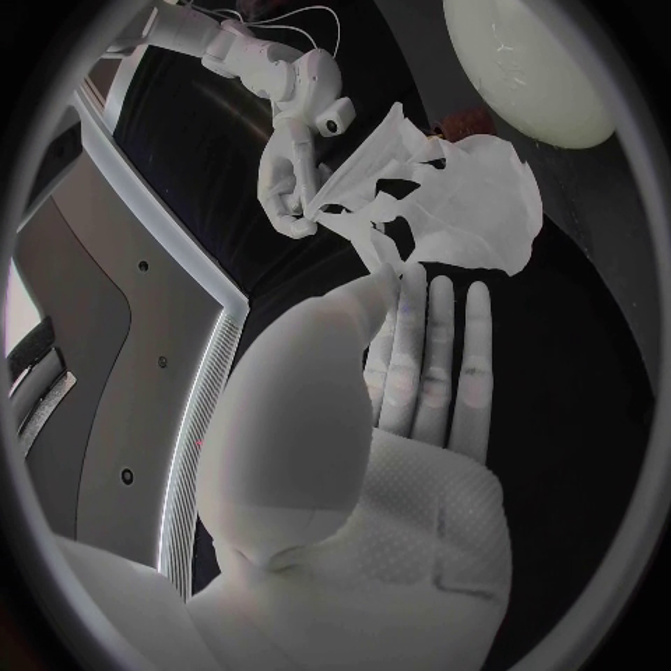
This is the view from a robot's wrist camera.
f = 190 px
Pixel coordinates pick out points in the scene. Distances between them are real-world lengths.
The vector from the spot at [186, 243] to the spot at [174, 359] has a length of 682 mm.
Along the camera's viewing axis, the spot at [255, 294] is 1527 mm out.
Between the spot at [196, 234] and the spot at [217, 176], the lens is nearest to the spot at [217, 176].
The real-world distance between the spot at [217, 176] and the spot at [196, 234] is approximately 438 mm.
